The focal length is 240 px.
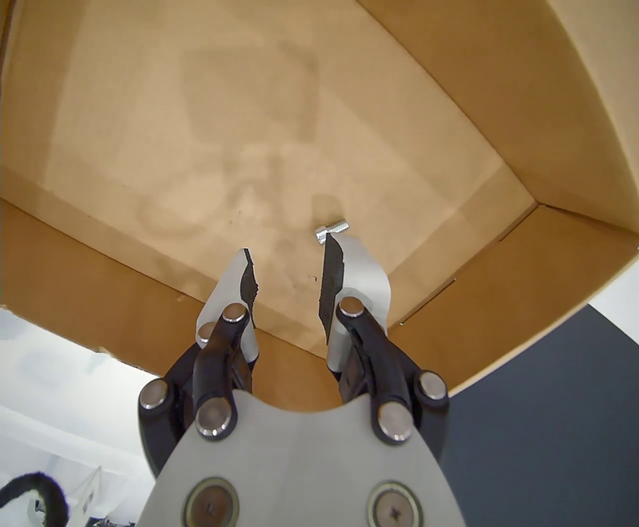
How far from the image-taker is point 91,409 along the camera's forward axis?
0.277 m

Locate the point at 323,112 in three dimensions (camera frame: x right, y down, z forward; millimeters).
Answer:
(9, -75, 124)

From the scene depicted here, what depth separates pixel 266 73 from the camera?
116mm

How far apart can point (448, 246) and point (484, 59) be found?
109 mm

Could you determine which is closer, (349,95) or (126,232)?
(349,95)

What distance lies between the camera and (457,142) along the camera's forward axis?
0.131 m

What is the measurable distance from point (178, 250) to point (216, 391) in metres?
0.125

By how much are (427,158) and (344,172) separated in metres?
0.050

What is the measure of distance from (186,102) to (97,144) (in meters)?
0.058

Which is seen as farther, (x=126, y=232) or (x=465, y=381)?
(x=126, y=232)

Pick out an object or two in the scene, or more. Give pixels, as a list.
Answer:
- small silver bolt (331, 230)

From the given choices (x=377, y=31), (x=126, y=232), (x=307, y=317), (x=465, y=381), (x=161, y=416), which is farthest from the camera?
(x=307, y=317)

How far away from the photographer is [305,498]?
45 mm

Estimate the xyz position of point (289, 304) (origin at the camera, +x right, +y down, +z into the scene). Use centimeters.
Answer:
(-1.4, 3.9, 18.6)

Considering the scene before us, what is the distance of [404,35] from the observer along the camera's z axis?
102 mm

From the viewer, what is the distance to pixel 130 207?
14.8 centimetres

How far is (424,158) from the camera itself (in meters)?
0.135

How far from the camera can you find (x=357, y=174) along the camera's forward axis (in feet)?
0.459
